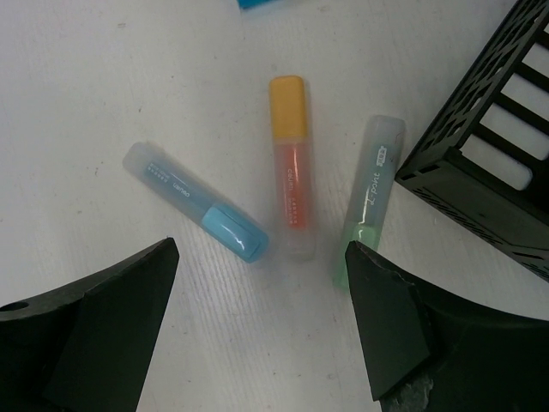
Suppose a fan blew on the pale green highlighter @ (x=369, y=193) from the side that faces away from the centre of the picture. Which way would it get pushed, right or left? Left
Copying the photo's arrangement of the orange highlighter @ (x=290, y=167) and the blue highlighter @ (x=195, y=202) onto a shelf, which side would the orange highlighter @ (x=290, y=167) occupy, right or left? Right
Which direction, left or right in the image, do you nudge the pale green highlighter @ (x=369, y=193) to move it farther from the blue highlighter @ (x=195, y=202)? Right
